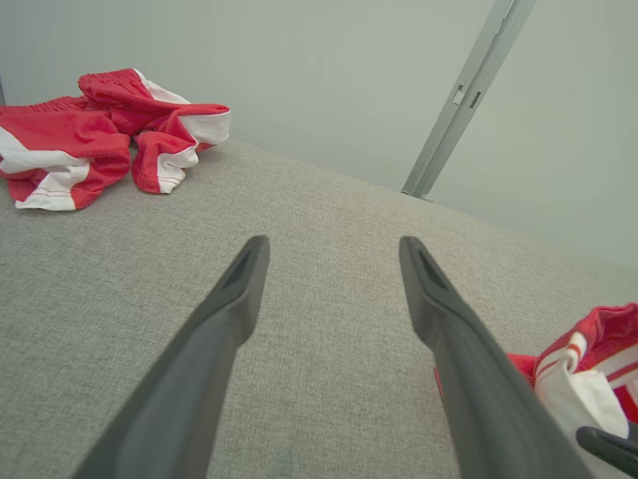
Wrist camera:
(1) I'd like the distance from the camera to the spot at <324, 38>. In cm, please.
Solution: 55.3 centimeters
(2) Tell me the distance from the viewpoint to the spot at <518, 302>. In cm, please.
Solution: 30.5 centimeters
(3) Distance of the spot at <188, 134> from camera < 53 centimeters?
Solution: yep
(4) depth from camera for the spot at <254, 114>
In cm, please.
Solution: 64.4 centimeters
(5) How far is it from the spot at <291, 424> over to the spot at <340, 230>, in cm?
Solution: 17.8 centimeters
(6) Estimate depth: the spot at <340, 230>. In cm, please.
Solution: 30.9 centimeters
